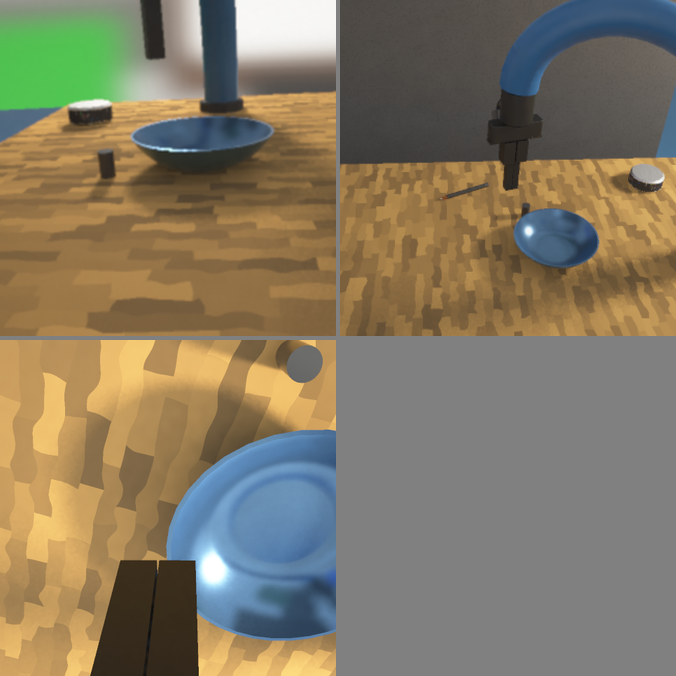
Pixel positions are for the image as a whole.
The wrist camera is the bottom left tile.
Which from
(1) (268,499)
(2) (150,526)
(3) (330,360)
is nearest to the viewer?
(3) (330,360)

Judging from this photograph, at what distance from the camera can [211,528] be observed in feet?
0.892

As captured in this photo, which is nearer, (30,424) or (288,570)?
(30,424)

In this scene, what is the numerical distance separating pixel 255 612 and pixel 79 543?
155 mm

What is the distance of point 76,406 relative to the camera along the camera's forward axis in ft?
0.791

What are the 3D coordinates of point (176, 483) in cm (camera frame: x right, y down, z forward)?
(0.6, -1.8, 26.5)

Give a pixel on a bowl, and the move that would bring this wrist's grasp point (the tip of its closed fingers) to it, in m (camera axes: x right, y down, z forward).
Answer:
(298,533), offset (0.105, -0.004, 0.144)

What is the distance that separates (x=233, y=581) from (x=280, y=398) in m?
0.147

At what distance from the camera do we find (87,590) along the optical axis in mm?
325

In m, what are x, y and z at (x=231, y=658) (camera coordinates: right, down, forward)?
(0.065, 0.153, 0.362)

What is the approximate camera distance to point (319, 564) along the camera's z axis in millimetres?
286

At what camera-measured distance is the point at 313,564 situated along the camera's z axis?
0.946 feet

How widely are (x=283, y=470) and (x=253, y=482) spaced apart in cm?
2.3

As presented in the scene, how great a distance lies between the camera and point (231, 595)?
0.953 feet

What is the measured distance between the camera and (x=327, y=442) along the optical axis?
0.697 feet

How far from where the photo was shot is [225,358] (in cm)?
21.9

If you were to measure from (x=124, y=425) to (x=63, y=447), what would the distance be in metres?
0.046

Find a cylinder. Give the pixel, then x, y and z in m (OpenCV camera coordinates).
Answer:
(299,360), at (0.069, -0.078, 0.187)
